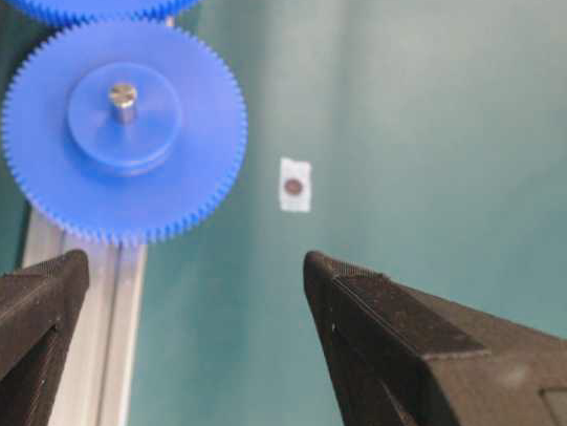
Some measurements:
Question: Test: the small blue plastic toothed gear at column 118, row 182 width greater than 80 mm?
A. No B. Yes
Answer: B

